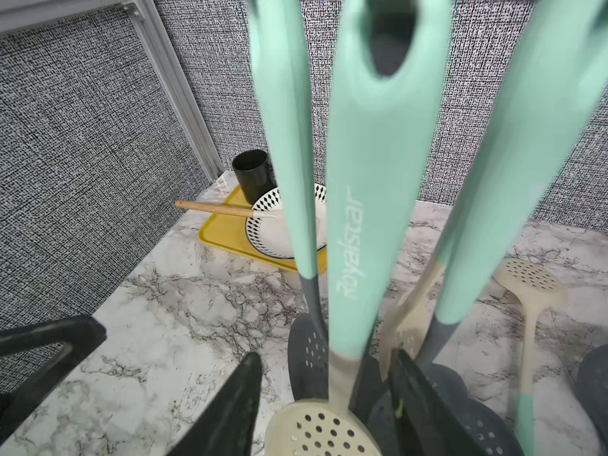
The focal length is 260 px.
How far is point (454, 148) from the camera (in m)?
0.507
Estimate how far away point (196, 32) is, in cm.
54.2
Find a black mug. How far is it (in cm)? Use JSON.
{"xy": [250, 165], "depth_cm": 62.4}
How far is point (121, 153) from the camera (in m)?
0.547
